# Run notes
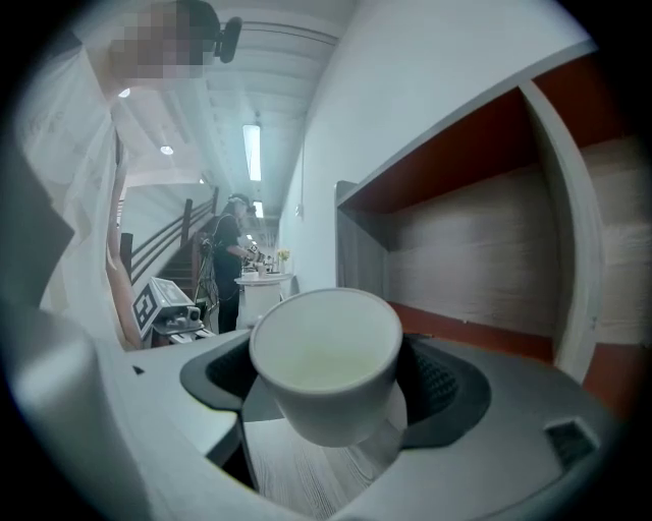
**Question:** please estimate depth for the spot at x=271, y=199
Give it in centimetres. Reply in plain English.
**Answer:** That's 372.6cm.

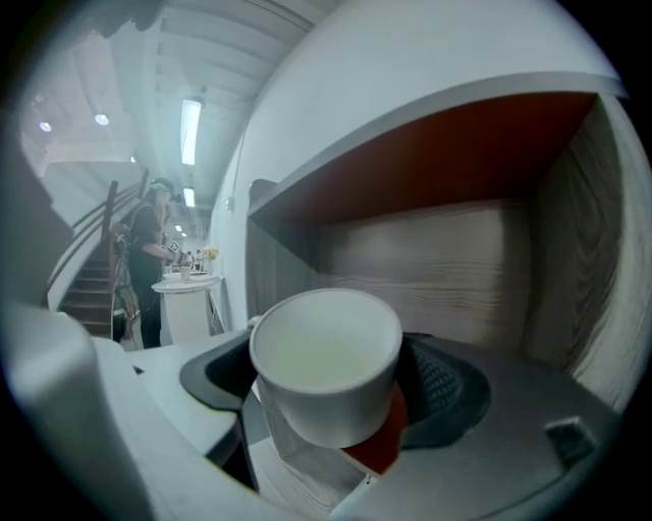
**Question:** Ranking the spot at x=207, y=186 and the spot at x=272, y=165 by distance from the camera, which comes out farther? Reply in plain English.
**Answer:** It's the spot at x=207, y=186.

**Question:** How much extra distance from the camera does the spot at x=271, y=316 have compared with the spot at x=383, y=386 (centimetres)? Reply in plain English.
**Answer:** The gap is 2.8cm.

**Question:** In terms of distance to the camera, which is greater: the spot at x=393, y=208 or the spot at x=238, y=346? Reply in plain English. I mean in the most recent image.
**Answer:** That would be the spot at x=393, y=208.

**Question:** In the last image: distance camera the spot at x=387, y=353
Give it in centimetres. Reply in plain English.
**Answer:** The depth is 7.4cm.

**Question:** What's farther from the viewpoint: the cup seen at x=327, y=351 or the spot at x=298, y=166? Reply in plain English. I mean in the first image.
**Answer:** The spot at x=298, y=166, it's more distant.

